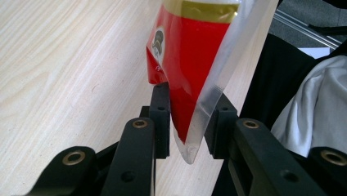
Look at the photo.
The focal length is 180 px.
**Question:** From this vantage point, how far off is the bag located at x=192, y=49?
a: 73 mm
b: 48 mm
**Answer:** a

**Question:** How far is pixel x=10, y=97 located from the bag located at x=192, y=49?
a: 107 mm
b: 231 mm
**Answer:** b

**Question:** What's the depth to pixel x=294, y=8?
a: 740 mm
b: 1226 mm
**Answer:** b

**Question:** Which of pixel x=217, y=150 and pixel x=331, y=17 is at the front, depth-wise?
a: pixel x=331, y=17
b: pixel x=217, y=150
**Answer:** b

